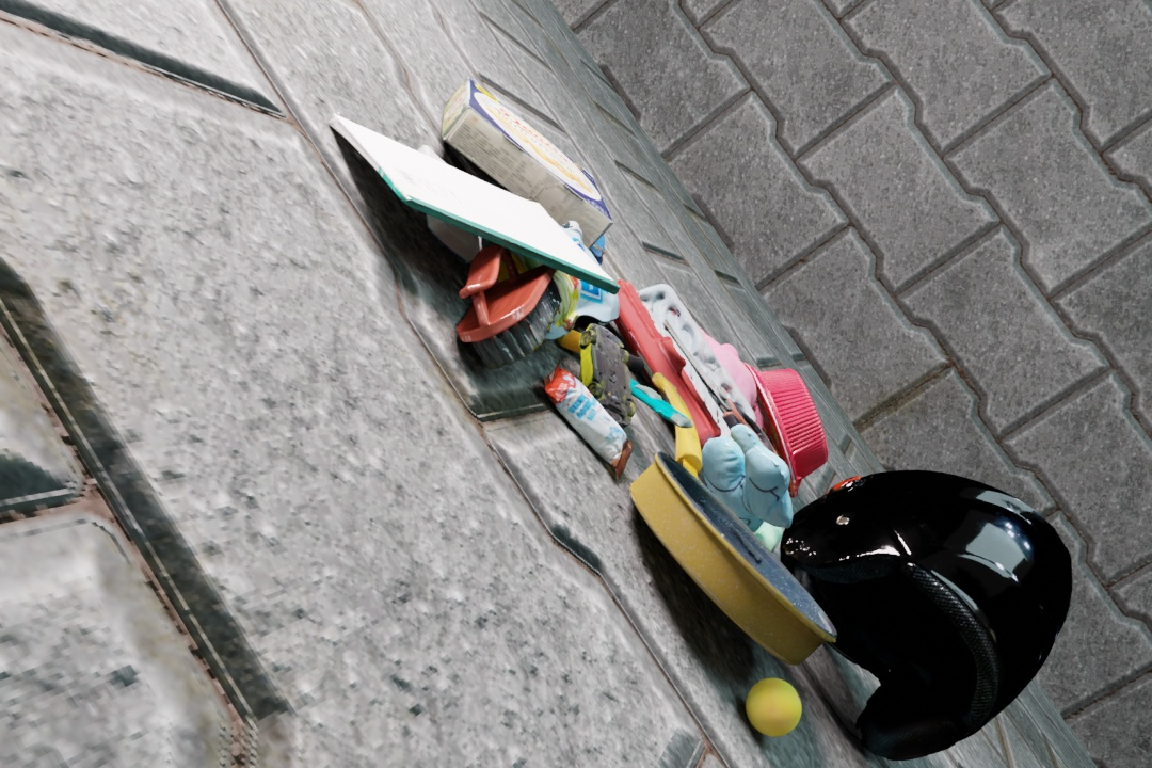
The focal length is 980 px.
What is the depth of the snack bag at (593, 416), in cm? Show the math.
Endpoints: (550, 373), (627, 462)
Actual size ≈ 9.4 cm
Apparent size = √((627 - 550)² + (462 - 373)²) = 118 px
Distance = focal length · actual size / apparent size = 980 · 9.4 / 118 = 78.1 cm
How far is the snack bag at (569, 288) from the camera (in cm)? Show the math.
Endpoints: (568, 221), (607, 324)
Actual size ≈ 9.9 cm
Apparent size = √((607 - 568)² + (324 - 221)²) = 110 px
Distance = focal length · actual size / apparent size = 980 · 9.9 / 110 = 88.2 cm
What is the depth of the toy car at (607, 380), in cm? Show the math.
Endpoints: (604, 326), (614, 419)
Actual size ≈ 8.2 cm
Apparent size = √((614 - 604)² + (419 - 326)²) = 94 px
Distance = focal length · actual size / apparent size = 980 · 8.2 / 94 = 85.5 cm
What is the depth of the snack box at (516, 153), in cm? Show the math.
Endpoints: (446, 102), (609, 227)
Actual size ≈ 21.3 cm
Apparent size = √((609 - 446)² + (227 - 102)²) = 205 px
Distance = focal length · actual size / apparent size = 980 · 21.3 / 205 = 101.8 cm
